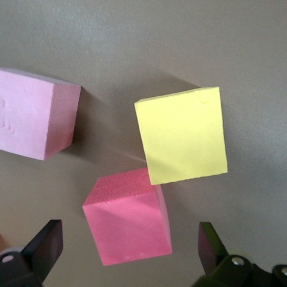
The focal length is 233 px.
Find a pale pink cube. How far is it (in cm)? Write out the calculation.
Location: (21, 112)
Endpoints: (10, 152), (25, 74)
Apparent size = √((25 - 10)² + (152 - 74)²) = 79 px
True size ≈ 6.0 cm
Depth = focal length · true size / apparent size = 233 · 6.0 / 79 = 17.7 cm
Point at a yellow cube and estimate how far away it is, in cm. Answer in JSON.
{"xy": [182, 135], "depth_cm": 16.8}
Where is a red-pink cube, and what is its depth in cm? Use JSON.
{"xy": [128, 224], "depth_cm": 18.8}
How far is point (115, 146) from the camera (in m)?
0.235
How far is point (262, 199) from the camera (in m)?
0.242
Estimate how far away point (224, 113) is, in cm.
22.3
